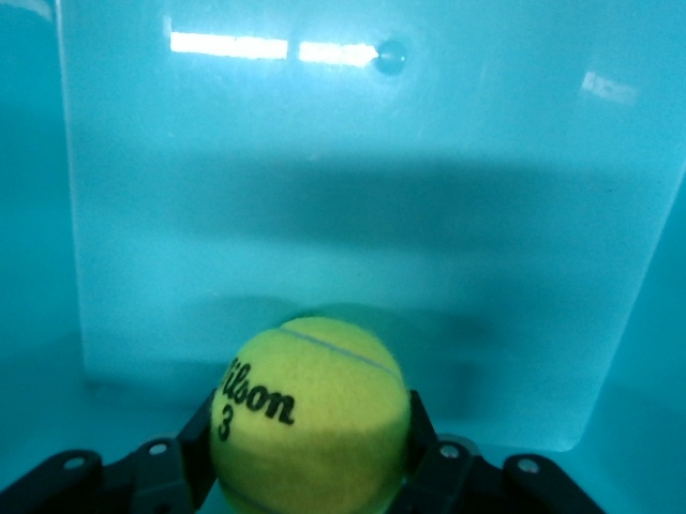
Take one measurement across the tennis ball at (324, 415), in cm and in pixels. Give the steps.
Real size ≈ 6.1 cm
Edges: (211, 415), (409, 415)
Size in the image = 409 - 211 = 198 px
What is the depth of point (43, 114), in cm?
13.7
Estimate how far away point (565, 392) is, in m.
0.179
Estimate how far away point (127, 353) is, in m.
0.173
